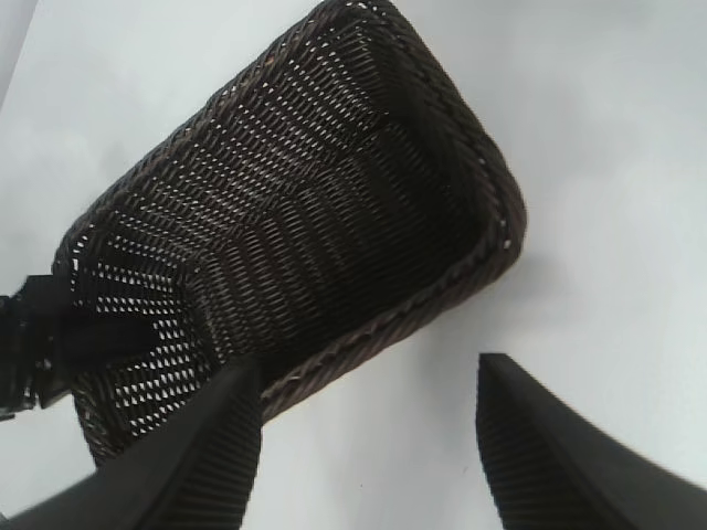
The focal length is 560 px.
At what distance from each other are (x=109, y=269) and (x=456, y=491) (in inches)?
9.84

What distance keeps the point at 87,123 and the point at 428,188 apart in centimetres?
36.4

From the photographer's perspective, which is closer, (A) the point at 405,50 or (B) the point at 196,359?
(A) the point at 405,50

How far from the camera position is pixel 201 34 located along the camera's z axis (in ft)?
1.621

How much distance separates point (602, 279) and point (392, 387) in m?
0.134

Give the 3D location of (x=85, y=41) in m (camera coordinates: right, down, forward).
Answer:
(-0.270, -0.210, 0.569)

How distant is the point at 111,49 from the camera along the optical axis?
21.57 inches

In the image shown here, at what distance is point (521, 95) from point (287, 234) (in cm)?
17.5

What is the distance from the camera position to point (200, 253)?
16.06 inches

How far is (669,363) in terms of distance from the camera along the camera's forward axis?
28.3 cm

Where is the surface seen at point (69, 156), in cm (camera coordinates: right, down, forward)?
(-27.3, -9.2, 54.2)

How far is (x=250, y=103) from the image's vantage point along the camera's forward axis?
0.325 m

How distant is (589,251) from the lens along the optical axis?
1.024 ft

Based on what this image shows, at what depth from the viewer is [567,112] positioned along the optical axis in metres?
0.334

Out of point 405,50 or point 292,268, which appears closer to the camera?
point 405,50

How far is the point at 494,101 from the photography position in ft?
1.170

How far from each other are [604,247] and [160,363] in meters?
0.279

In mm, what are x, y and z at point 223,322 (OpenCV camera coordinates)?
(-93, 49, 396)

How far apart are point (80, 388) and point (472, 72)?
30.7 centimetres

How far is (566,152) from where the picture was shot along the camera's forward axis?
33.0cm
